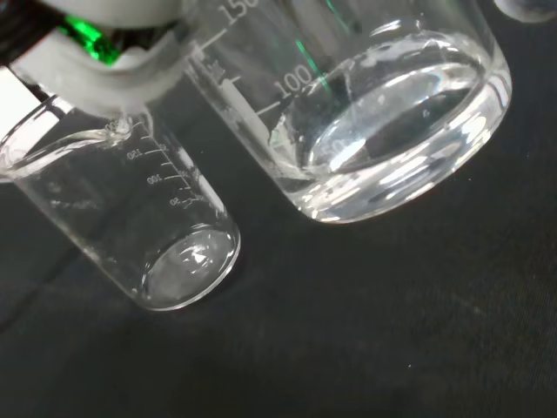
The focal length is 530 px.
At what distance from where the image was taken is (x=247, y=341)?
0.705 ft

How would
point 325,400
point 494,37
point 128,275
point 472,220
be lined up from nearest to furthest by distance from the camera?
point 325,400
point 472,220
point 128,275
point 494,37

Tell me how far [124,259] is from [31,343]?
0.090 m

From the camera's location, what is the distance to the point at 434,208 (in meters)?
0.223

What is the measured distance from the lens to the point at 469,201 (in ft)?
0.714

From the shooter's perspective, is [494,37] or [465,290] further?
[494,37]

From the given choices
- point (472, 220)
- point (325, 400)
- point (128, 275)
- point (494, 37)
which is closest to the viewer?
point (325, 400)

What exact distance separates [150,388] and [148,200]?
0.078 m

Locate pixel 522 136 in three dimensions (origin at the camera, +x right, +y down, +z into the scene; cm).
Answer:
(10.4, -3.2, 23.2)

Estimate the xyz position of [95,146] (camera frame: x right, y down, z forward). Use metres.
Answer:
(-0.069, -0.024, 0.200)

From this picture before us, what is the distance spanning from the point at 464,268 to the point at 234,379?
0.095m

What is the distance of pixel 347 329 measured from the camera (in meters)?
0.197

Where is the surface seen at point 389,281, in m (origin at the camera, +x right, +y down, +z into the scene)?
(0.042, 0.028, 0.205)

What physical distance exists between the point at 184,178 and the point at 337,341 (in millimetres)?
97

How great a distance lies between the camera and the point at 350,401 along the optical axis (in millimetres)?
176

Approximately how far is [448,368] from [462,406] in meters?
0.013

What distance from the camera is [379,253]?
0.218m

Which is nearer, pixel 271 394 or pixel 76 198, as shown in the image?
pixel 271 394

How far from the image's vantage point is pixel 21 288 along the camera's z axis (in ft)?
1.092

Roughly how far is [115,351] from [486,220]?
0.565ft

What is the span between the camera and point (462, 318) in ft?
0.590

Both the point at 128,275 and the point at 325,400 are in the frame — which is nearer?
the point at 325,400

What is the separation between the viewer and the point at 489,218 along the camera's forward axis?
0.206 m
